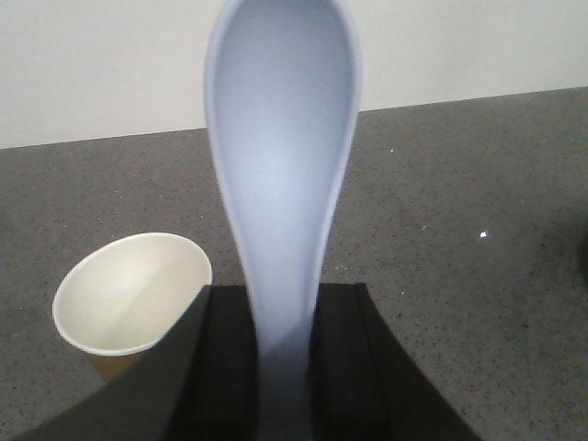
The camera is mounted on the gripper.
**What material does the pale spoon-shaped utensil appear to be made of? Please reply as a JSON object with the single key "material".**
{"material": "plastic"}

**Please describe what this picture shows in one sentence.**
A pale bluish-white, spoon-shaped utensil extends from a black gripper over a dark speckled surface, with a cup that is white inside and brown outside standing to the left and a pale wall behind.

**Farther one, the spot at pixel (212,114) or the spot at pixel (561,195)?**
Looks like the spot at pixel (561,195).

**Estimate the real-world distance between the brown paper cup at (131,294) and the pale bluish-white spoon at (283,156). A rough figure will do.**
Looks like 24 cm.

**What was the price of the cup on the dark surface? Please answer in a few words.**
The photo cannot show its price.

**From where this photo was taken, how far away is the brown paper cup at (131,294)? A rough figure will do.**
Looks like 31 cm.

